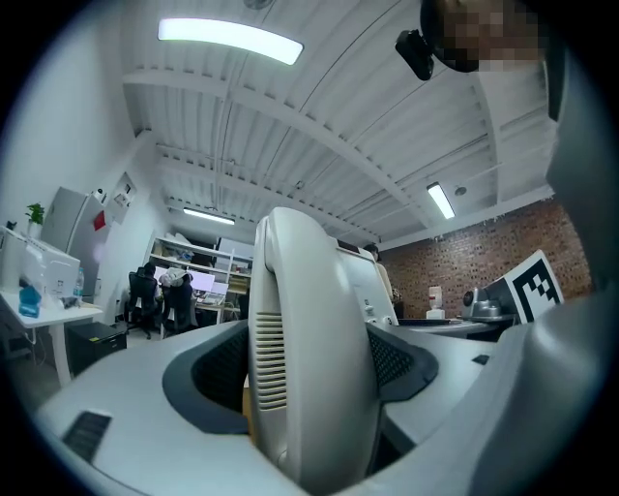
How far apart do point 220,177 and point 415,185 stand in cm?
329.6

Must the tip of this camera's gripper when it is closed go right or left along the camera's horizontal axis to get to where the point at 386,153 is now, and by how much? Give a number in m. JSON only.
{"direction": "right", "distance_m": 1.021}

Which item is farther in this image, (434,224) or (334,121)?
(434,224)

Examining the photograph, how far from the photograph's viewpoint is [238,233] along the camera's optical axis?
12.472 feet

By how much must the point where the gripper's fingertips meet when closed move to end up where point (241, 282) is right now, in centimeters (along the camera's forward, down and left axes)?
(302.1, 79.9, 156.5)

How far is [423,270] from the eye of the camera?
273.0 centimetres

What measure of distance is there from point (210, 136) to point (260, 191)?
1.209m

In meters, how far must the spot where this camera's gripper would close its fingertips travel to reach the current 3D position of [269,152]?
2.218

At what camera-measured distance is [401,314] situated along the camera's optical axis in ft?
9.247

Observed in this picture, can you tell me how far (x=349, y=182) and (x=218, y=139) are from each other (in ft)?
6.465

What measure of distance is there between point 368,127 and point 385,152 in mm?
445

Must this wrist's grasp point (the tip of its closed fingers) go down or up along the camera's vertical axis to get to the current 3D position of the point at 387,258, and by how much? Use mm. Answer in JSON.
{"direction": "down", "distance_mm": 284}

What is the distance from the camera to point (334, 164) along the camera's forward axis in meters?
1.908

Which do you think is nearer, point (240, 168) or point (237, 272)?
point (240, 168)

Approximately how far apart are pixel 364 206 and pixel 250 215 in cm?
270.0

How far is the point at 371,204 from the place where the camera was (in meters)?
2.684

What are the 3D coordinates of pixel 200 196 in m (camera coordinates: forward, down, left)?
(2.729, -1.103, 2.415)

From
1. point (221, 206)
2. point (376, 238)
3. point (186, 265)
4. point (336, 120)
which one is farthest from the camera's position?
point (376, 238)

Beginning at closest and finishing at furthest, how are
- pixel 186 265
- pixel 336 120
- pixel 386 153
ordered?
pixel 336 120 → pixel 386 153 → pixel 186 265

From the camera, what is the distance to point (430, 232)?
2744mm

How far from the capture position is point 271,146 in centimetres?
169.6

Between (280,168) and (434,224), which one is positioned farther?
(434,224)

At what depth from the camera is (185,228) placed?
3240 mm

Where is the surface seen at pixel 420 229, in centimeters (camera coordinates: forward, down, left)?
(315.8, -41.5, -282.2)

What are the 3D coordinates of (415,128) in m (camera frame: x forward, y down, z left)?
(1.189, -1.362, -1.237)

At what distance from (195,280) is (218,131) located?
2.530m

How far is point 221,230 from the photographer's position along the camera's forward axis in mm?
3586
